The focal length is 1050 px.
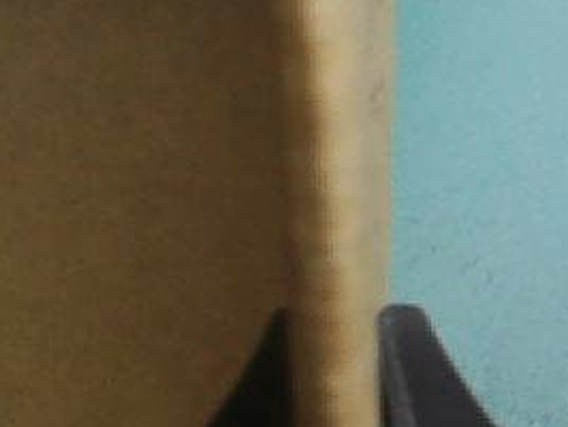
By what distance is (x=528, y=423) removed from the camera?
0.41 meters

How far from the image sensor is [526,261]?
43.7cm

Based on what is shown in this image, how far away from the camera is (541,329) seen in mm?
425

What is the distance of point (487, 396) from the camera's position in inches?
16.39

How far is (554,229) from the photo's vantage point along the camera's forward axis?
1.451ft

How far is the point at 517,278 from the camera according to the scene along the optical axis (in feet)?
1.42

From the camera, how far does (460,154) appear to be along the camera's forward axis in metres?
0.46

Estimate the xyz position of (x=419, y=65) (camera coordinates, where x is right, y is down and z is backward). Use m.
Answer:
(0.062, -0.068, -0.477)

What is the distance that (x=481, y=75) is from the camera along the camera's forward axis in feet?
1.55

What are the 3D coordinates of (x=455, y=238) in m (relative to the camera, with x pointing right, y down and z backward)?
(0.072, 0.010, -0.442)

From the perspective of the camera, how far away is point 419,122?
465mm

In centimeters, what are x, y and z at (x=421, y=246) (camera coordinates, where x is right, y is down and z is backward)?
(5.8, 1.4, -44.1)
